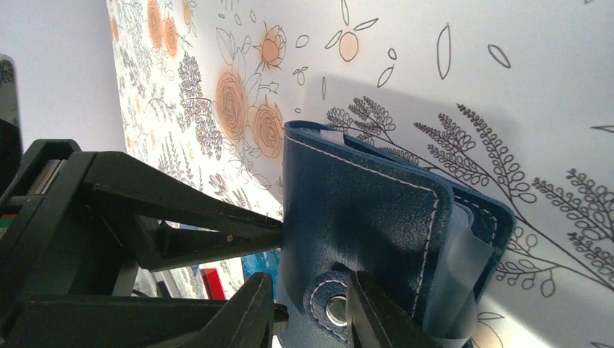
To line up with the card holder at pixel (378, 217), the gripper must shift right.
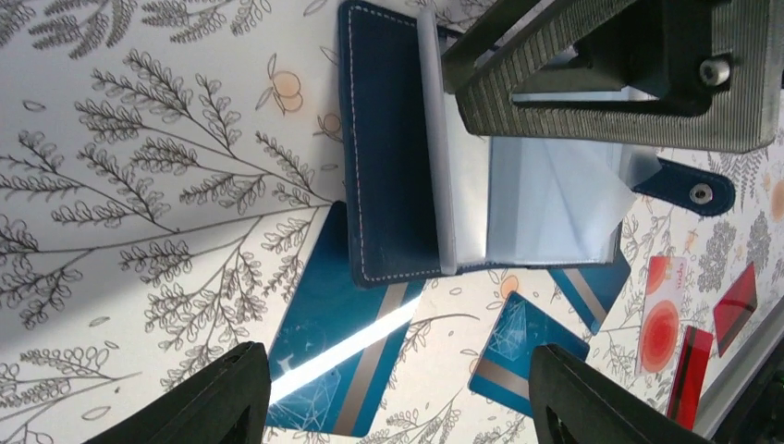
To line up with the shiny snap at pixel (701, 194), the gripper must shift right.
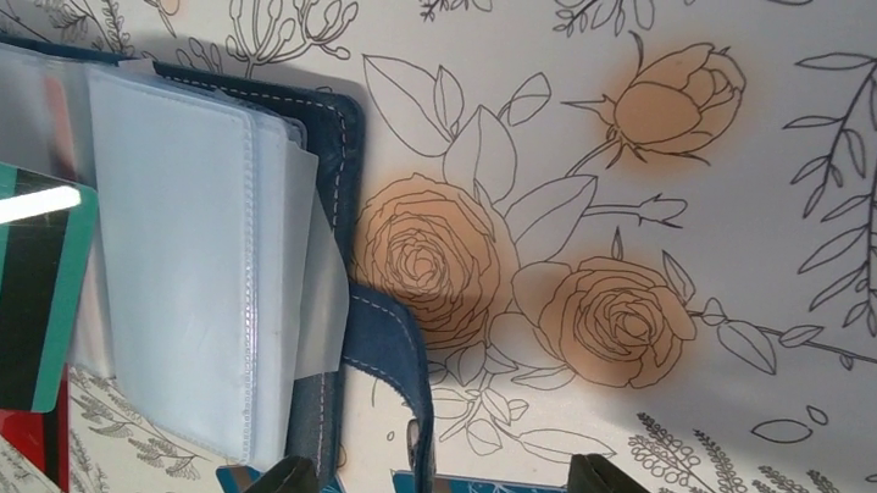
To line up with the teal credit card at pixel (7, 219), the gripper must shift left.
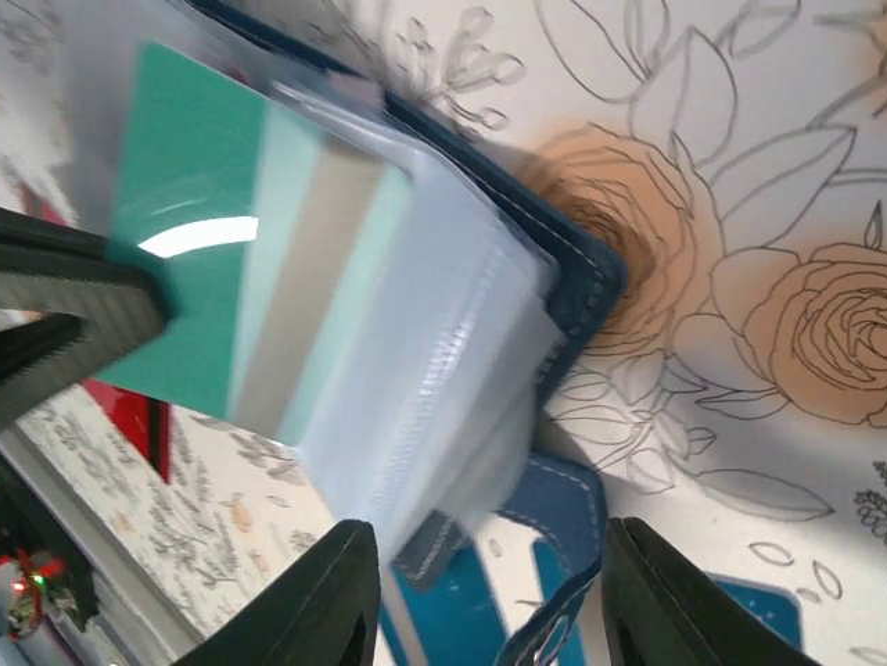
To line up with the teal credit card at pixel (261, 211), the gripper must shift left.
